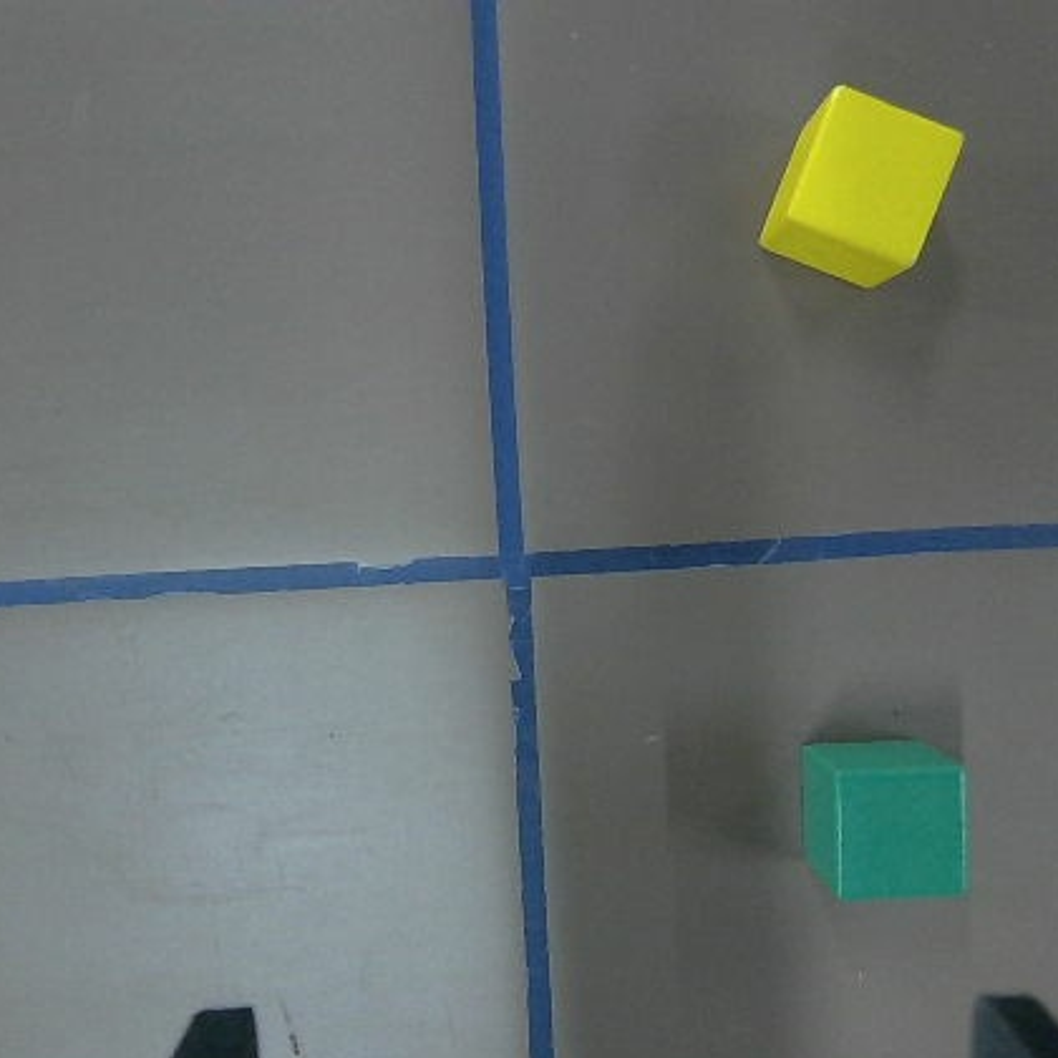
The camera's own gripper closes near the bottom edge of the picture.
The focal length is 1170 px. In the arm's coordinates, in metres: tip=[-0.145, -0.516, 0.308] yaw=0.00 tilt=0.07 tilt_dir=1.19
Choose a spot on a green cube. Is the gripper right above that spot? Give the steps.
Green cube: pixel (887, 804)
Where the gripper would land: (534, 711)
Gap right in the picture ≈ 0.128 m
Gap up in the picture ≈ -0.031 m
Picture right, in the arm's axes = (cos(yaw), sin(yaw)) = (cos(0.00), sin(0.00)) = (1.000, 0.000)
Picture up, in the arm's axes = (-sin(yaw), cos(yaw)) = (0.000, 1.000)
Move = gap right × picture right + gap up × picture up = 0.128 × (1.000, 0.000) + (-0.031) × (0.000, 1.000) = (0.128, -0.031) m
Target = tip + move = (-0.145, -0.516) + (0.128, -0.031) = (-0.017, -0.547) m
Distance to move = √(0.128² + (-0.031)²) = 0.132 m
Lined up (within 0.02 m)? 0.132 ≥ 0.02, so no
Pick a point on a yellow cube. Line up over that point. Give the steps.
Yellow cube: pixel (870, 164)
Where the gripper would land: (534, 711)
Gap right in the picture ≈ 0.120 m
Gap up in the picture ≈ 0.197 m
Picture right, in the arm's axes = (cos(yaw), sin(yaw)) = (cos(0.00), sin(0.00)) = (1.000, 0.000)
Picture up, in the arm's axes = (-sin(yaw), cos(yaw)) = (0.000, 1.000)
Move = gap right × picture right + gap up × picture up = 0.120 × (1.000, 0.000) + 0.197 × (0.000, 1.000) = (0.120, 0.197) m
Target = tip + move = (-0.145, -0.516) + (0.120, 0.197) = (-0.025, -0.319) m
Distance to move = √(0.120² + 0.197²) = 0.231 m
Lined up to begin with (within 0.02 m)? 0.231 ≥ 0.02, so no
